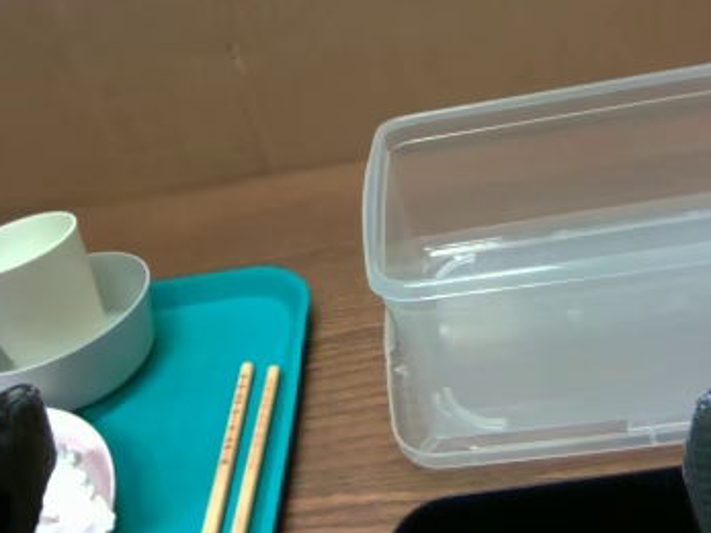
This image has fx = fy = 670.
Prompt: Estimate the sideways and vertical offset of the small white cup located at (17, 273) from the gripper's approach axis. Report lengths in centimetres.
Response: Move 19.6 centimetres to the left and 13.0 centimetres down.

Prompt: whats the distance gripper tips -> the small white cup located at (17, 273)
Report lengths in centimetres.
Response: 33.7 centimetres in a straight line.

